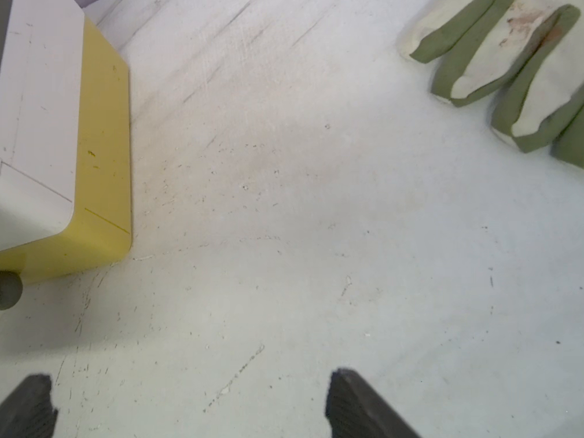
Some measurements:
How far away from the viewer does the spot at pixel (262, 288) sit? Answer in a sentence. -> That's 274 mm.
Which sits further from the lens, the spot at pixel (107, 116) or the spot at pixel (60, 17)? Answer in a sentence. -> It's the spot at pixel (107, 116).
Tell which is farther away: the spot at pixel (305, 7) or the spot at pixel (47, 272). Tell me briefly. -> Probably the spot at pixel (305, 7).
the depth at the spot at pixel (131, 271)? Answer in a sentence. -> The depth is 295 mm.
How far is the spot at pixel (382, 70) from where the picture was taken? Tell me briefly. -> About 306 mm from the camera.
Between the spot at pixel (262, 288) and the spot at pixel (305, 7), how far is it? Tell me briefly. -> roughly 227 mm
